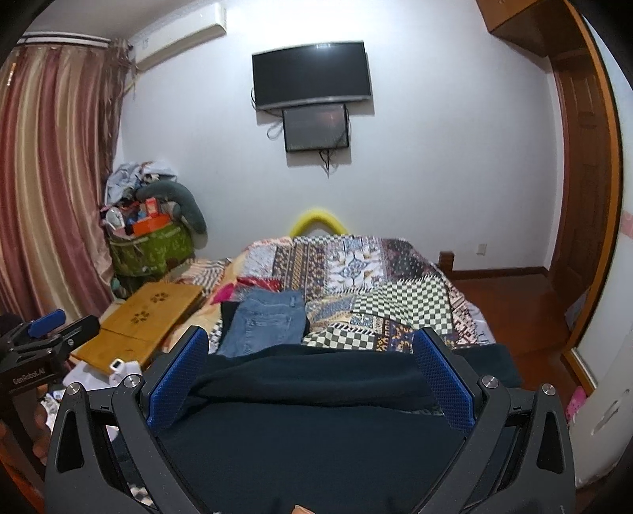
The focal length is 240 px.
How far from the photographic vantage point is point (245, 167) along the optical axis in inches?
59.86

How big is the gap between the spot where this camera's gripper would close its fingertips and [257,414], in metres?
0.258

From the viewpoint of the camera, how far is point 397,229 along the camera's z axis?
156.9 cm

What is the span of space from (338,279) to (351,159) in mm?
953

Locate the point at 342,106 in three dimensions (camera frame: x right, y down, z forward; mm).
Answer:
(192, -915, 1220)

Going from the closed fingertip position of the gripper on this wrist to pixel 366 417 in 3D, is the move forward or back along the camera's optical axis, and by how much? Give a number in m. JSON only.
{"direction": "forward", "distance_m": 0.158}

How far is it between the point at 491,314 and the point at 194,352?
165.3 centimetres

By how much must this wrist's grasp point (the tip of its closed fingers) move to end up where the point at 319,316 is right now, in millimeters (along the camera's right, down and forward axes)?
(26, 101, 479)

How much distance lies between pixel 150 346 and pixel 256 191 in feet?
4.088

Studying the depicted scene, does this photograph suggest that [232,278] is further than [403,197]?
No

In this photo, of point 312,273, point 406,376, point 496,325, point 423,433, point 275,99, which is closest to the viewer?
point 423,433

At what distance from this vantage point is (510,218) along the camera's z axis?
4.536ft

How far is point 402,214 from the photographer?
1523mm

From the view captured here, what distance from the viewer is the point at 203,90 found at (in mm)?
1301

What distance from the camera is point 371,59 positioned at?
1103 millimetres

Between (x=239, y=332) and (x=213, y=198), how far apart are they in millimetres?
1344

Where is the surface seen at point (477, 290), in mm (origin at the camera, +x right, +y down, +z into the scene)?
(1218, 202, 1461)

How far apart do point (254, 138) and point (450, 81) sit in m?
1.384

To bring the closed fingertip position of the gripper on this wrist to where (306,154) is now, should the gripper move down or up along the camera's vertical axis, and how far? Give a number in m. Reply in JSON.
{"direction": "up", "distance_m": 0.716}

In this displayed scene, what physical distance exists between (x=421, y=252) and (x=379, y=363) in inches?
55.92

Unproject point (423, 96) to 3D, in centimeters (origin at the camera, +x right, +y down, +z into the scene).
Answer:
(71.9, -105.0, 116.0)

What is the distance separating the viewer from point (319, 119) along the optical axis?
4.177 ft

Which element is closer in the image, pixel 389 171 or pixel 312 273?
pixel 312 273

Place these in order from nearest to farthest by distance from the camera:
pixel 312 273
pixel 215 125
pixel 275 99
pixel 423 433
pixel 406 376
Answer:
1. pixel 423 433
2. pixel 406 376
3. pixel 312 273
4. pixel 275 99
5. pixel 215 125

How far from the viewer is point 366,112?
127.3 centimetres

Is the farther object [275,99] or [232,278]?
[275,99]

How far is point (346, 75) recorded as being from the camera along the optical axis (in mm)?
1130
